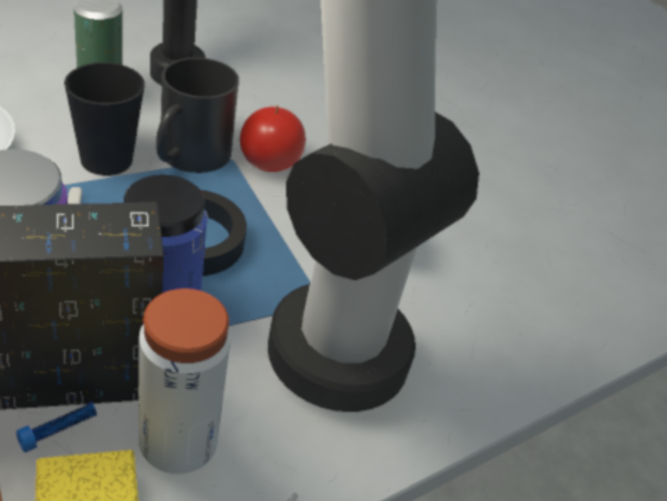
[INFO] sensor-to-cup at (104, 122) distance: 31 inches
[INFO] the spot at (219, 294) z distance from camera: 29 inches
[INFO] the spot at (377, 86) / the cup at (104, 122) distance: 15 inches
